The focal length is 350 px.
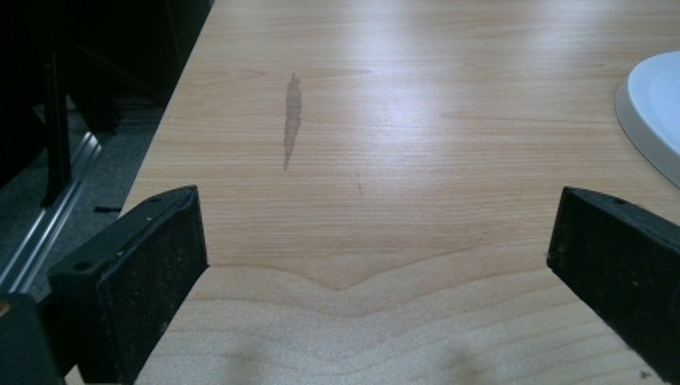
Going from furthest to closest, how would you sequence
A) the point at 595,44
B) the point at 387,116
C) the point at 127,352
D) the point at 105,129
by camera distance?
the point at 105,129
the point at 595,44
the point at 387,116
the point at 127,352

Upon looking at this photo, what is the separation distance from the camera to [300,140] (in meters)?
0.19

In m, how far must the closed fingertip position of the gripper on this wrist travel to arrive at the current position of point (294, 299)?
0.05

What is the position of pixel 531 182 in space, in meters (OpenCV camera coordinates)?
(0.094, -0.005, 0.171)

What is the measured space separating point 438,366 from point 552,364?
0.124 feet

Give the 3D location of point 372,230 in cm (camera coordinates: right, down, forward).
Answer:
(1.4, 1.6, 15.0)

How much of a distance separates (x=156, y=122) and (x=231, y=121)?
4.053 feet

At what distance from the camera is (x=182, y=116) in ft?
0.67

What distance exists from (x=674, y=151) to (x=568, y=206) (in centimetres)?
14.3

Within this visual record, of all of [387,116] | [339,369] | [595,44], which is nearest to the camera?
[339,369]

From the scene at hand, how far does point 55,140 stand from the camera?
96.8 centimetres

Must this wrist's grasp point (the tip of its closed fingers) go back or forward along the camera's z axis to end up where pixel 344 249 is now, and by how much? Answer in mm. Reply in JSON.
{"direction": "forward", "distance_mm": 32}

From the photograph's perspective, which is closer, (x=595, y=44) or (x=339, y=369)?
(x=339, y=369)

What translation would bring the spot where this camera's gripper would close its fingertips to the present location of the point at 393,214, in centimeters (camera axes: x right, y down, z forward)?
(1.4, 0.8, 4.5)

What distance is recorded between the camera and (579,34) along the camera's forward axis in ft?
0.97

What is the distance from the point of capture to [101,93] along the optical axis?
1.13 meters

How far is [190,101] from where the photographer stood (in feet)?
0.70

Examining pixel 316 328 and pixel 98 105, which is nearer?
pixel 316 328

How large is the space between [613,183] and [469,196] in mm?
75

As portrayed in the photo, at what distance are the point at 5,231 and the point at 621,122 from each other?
1290 mm

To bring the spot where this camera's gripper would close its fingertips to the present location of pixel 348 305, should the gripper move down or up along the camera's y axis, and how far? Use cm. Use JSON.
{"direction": "down", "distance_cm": 3.9}

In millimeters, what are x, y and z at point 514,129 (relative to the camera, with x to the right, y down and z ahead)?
(100, -37, 200)

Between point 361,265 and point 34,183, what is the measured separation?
1.29 meters

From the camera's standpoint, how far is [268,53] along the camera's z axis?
10.19 inches

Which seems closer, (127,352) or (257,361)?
(127,352)

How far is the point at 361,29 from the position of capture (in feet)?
0.95

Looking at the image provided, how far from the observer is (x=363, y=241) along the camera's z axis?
147 mm
